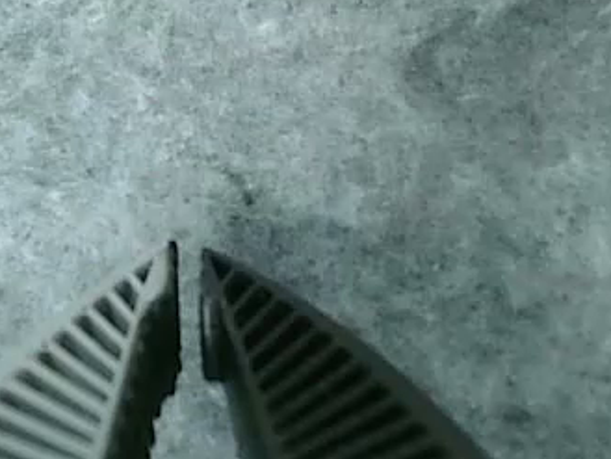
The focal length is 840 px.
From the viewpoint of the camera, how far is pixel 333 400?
98mm

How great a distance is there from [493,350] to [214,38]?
82 mm

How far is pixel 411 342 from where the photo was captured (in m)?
0.166

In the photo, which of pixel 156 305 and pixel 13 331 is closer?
pixel 156 305

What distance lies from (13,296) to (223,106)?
0.182ft

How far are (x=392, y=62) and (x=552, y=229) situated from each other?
45 millimetres

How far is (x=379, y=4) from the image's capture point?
0.167 meters

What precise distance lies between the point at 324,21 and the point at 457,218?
0.047 m

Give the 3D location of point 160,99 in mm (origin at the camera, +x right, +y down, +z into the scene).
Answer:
(-29, -26, 165)

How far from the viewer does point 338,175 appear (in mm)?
167

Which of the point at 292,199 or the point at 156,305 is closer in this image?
the point at 156,305

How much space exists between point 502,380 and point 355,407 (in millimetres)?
78

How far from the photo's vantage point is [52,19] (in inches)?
6.46

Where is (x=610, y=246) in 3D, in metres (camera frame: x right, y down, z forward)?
(0.059, 0.003, 0.169)

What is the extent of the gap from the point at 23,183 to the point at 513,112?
0.321 feet

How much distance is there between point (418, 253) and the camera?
16.7 centimetres

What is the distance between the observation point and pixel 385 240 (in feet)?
0.547

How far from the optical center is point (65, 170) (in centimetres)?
16.4

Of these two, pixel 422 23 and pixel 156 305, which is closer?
pixel 156 305

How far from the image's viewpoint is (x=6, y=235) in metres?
0.164

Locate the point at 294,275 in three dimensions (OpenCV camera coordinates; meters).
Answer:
(-0.002, 0.009, 0.166)
